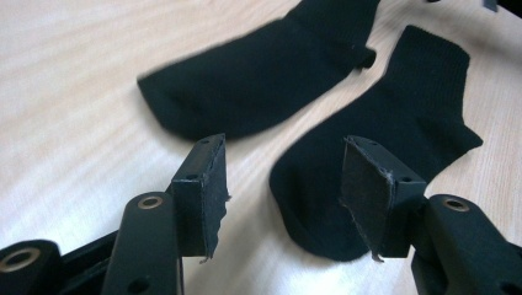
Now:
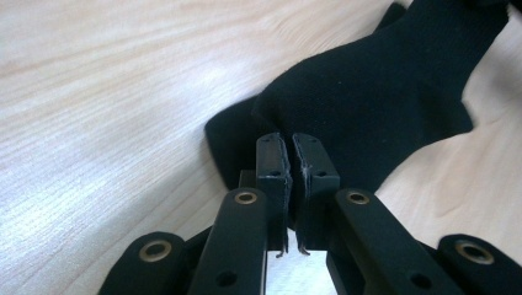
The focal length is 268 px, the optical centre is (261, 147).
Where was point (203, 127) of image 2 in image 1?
[139, 86]
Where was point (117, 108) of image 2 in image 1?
[55, 78]
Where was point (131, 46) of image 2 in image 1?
[67, 28]
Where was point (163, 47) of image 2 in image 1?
[98, 26]
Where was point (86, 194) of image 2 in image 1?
[26, 148]
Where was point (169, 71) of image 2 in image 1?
[105, 45]
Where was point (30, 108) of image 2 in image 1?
out of view
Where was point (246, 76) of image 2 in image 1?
[181, 43]
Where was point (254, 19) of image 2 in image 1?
out of view
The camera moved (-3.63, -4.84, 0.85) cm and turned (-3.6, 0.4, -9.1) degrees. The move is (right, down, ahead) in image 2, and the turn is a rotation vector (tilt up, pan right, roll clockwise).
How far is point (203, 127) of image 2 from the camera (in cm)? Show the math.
Match in image 1: (139, 86)
Lens distortion: small
Without the rotation = (139, 86) rotated by (3.6, -0.4, 9.1) degrees = (147, 49)
Disparity in y = 49 - 127 = -78 px
Pixels from centre = 49 - 147 = -98 px
Depth = (focal length * move down - pixels from centre * move ahead) / disparity = (268 * (-4.84) - (-98) * 0.85) / (-78) = (-1297.12 - (-83.3)) / (-78) = -1213.82 / (-78) = 15.6 cm
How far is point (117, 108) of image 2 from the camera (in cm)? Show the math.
Match in image 1: (55, 78)
Lens distortion: small
Without the rotation = (55, 78) rotated by (3.6, -0.4, 9.1) degrees = (63, 26)
Disparity in y = 26 - 108 = -82 px
Pixels from centre = 26 - 147 = -121 px
Depth = (focal length * move down - pixels from centre * move ahead) / disparity = (268 * (-4.84) - (-121) * 0.85) / (-82) = (-1297.12 - (-102.85)) / (-82) = -1194.27 / (-82) = 14.6 cm
